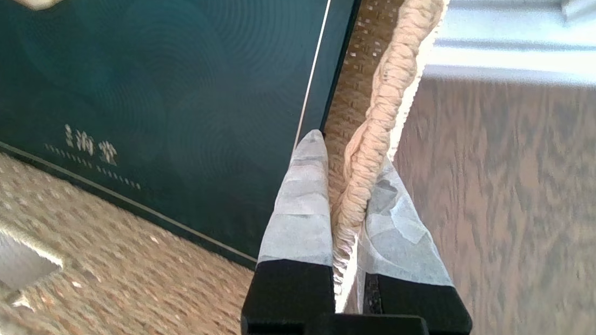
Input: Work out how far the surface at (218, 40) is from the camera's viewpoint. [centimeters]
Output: Somewhere near 17.2 cm.
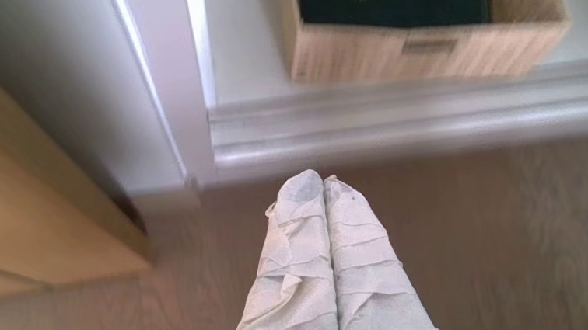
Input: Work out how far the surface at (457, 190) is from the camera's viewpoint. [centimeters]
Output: Somewhere near 89.8 cm.
